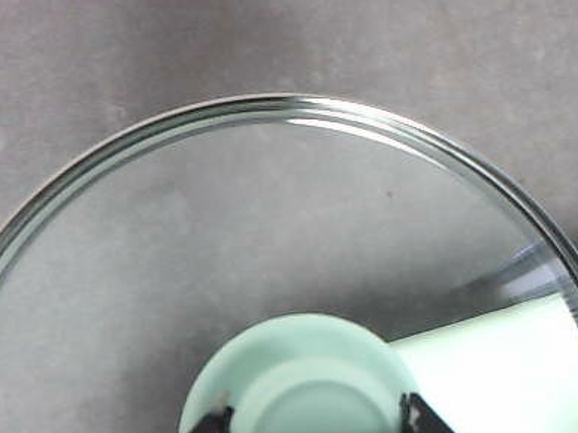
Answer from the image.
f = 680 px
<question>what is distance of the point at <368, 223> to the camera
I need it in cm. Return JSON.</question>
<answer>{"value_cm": 38.9}</answer>
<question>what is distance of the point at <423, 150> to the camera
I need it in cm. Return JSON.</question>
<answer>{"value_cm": 16.6}</answer>
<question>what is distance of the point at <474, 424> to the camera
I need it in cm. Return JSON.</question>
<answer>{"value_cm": 27.7}</answer>
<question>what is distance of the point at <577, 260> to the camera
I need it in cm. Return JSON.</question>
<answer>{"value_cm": 16.0}</answer>
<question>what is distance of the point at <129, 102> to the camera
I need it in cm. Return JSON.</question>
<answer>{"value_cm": 40.3}</answer>
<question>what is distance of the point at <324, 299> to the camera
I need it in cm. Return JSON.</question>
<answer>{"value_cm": 37.7}</answer>
